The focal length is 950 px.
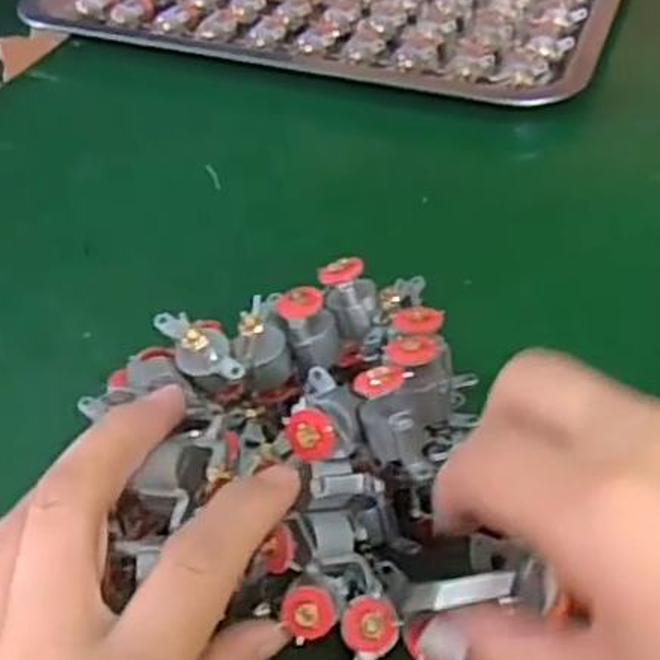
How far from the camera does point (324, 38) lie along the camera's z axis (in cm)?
55.2

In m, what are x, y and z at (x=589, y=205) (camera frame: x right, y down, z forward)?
(0.120, -0.057, 0.435)

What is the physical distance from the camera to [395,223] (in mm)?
449

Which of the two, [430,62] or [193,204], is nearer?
[193,204]

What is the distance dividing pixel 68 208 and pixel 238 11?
199 millimetres

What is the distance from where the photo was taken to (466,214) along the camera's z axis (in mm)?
448

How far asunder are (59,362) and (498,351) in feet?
0.579

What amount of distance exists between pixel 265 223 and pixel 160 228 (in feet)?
0.163

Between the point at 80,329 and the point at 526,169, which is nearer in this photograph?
the point at 80,329

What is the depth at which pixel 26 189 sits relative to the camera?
0.472 m

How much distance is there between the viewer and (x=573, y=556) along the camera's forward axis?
0.189 metres

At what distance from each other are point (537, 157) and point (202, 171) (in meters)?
0.169

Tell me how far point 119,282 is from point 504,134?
8.41 inches

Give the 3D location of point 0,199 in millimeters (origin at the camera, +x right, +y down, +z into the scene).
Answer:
(-162, -64, 466)

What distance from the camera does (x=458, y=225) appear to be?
17.43 inches

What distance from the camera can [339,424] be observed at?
266 mm

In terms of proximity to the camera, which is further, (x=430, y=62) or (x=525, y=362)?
(x=430, y=62)

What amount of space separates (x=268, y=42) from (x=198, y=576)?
401 mm

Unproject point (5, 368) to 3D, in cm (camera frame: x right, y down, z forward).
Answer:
(-13.1, 1.5, 38.2)

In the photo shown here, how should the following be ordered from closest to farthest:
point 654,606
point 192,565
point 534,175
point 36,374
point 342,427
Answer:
point 654,606 → point 192,565 → point 342,427 → point 36,374 → point 534,175

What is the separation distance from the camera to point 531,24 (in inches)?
21.80

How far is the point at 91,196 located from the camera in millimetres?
465

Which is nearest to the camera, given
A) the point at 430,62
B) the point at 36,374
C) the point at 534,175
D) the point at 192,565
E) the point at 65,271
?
the point at 192,565
